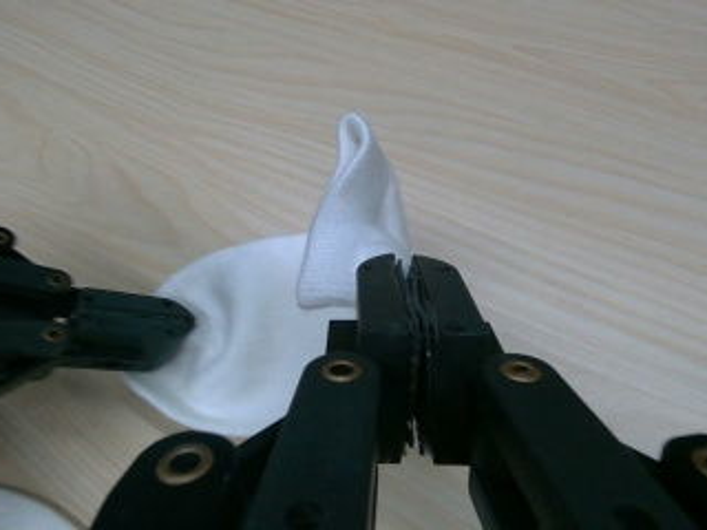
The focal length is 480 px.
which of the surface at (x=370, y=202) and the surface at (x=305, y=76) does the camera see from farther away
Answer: surface at (x=305, y=76)
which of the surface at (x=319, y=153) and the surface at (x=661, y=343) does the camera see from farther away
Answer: surface at (x=319, y=153)
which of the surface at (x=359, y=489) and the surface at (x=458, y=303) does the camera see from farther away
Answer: surface at (x=458, y=303)
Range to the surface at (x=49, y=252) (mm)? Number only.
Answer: 230
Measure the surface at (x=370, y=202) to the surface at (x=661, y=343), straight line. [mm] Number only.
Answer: 125
